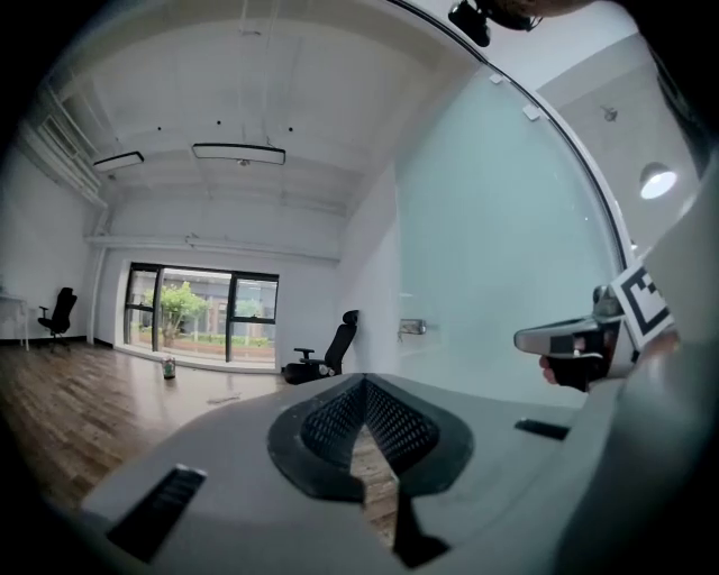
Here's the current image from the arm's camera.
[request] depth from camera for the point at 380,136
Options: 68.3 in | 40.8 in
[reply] 68.3 in
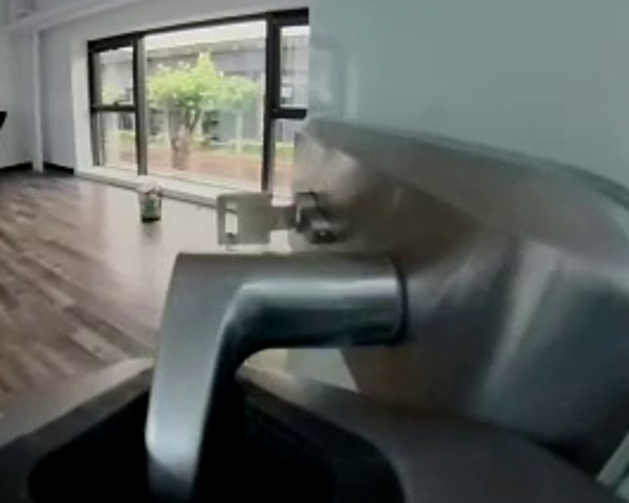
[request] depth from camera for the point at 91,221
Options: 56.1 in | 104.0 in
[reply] 104.0 in
